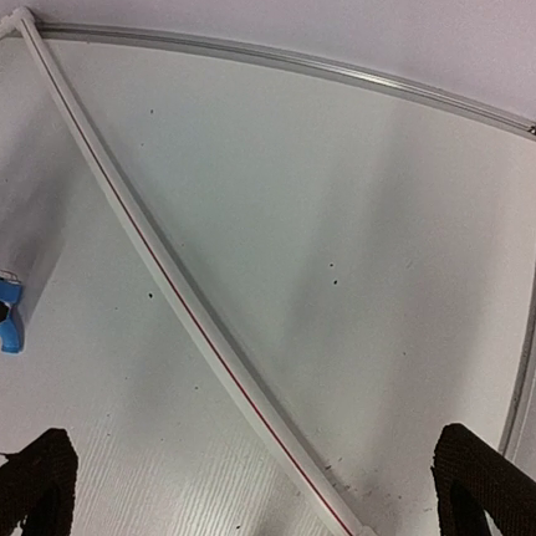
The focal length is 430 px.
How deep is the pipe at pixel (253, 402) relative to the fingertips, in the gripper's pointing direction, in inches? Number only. 7.7
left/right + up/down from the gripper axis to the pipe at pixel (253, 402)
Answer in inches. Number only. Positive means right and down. [-0.2, 7.9]
